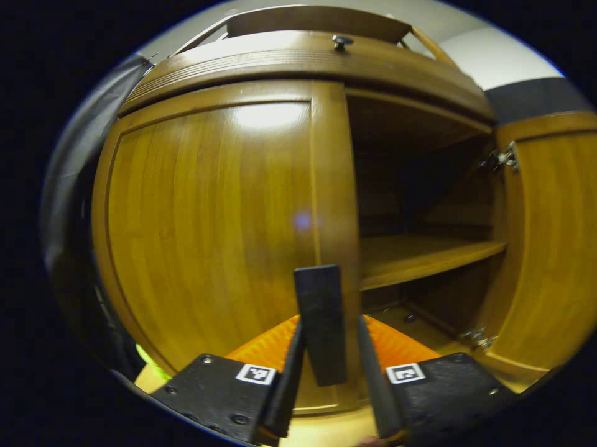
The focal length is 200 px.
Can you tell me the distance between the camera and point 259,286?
14.4 cm

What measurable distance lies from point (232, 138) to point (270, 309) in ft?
0.512

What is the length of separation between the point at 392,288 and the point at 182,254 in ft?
1.856

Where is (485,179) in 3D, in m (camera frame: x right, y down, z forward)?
(0.320, -0.092, 0.222)

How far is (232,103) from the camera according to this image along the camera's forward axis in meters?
0.134

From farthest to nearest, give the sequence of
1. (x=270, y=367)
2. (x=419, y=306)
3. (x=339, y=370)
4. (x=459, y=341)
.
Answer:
(x=419, y=306) > (x=459, y=341) > (x=339, y=370) > (x=270, y=367)

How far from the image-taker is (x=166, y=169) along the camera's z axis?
13.5 cm

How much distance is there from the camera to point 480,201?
245mm

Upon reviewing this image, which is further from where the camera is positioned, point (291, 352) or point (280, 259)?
point (280, 259)

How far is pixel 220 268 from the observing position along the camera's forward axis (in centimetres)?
14.2

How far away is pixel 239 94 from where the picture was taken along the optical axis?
0.435 feet

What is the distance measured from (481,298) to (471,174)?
27.5 cm

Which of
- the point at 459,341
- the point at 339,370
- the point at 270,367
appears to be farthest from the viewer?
the point at 459,341

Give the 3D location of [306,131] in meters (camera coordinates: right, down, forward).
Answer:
(0.004, -0.083, 0.142)

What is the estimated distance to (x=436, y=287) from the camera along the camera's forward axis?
380 millimetres

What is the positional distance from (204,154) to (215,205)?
0.160ft

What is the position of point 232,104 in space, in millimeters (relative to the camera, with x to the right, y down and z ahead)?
(-62, -113, 134)

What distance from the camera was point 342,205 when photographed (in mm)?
140

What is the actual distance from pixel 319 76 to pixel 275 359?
0.241 m

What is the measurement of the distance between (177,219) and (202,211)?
2.5 cm

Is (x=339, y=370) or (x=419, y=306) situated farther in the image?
(x=419, y=306)

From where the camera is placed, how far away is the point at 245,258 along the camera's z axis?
0.470 feet
